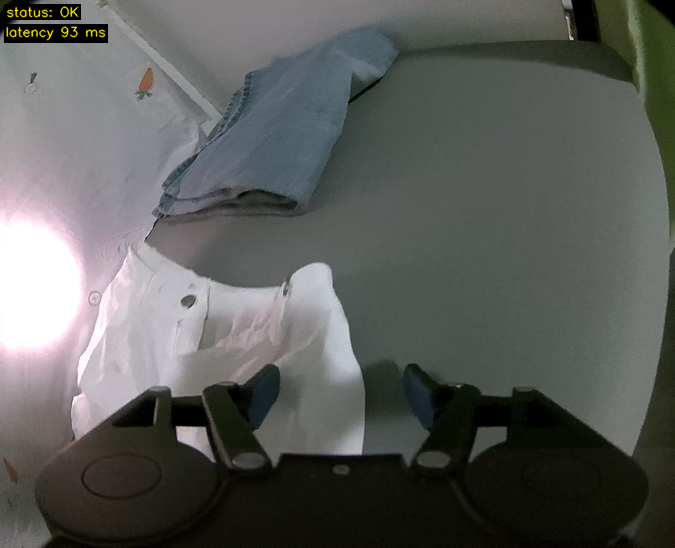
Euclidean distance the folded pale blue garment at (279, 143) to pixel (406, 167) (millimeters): 135
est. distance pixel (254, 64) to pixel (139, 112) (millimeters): 263
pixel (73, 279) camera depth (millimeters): 462
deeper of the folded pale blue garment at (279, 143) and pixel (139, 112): pixel (139, 112)
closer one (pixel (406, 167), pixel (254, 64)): pixel (406, 167)
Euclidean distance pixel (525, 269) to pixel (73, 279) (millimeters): 716
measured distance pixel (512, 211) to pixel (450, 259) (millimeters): 52
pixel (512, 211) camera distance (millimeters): 173
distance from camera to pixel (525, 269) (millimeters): 155
